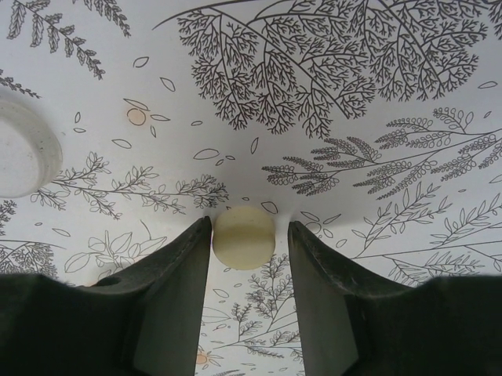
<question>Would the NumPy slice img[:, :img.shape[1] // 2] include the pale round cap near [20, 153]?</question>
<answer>yes</answer>
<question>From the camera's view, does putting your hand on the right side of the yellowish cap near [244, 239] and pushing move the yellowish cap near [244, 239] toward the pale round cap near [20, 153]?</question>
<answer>yes</answer>
